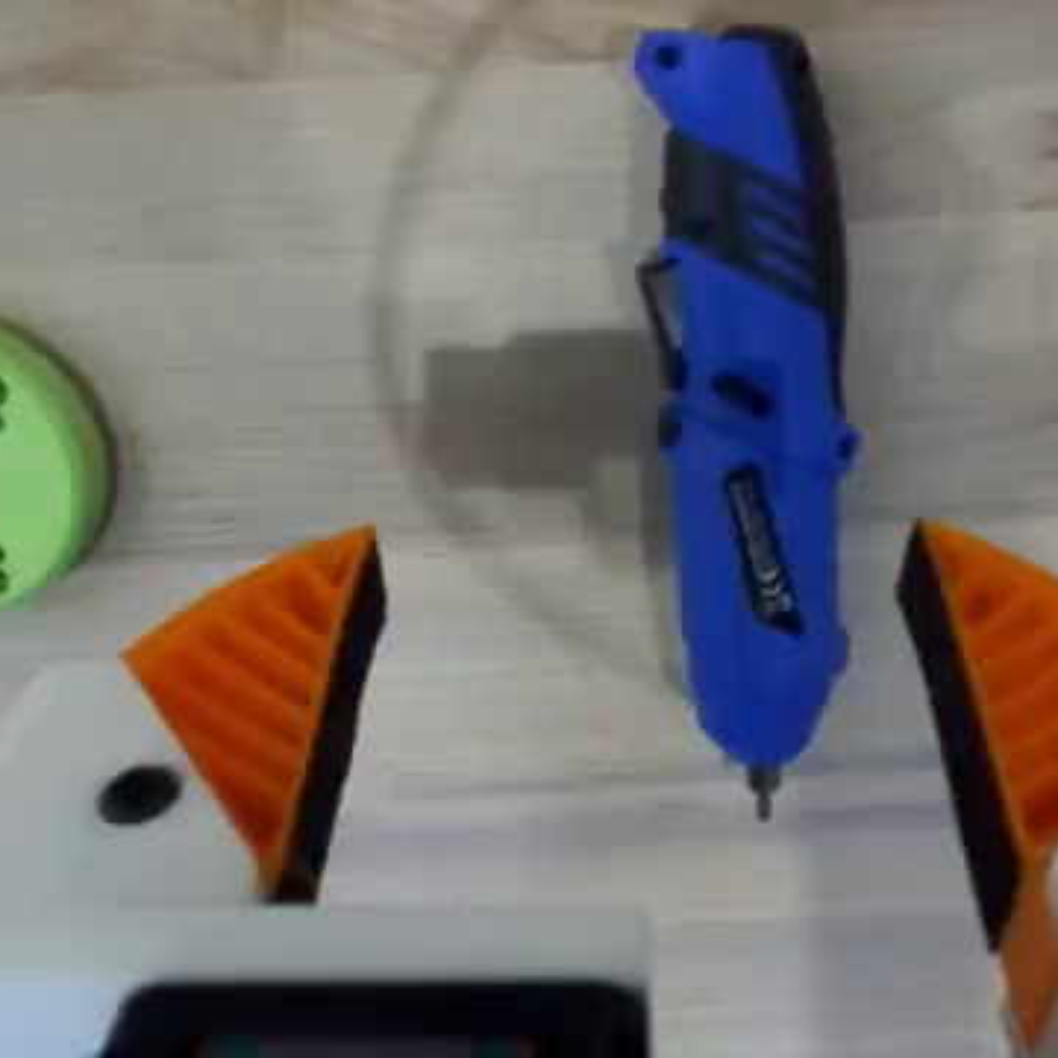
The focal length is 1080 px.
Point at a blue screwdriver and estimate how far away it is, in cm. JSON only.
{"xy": [745, 268], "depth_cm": 27.3}
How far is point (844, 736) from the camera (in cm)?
35.9
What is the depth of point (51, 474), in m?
0.303
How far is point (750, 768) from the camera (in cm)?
32.7
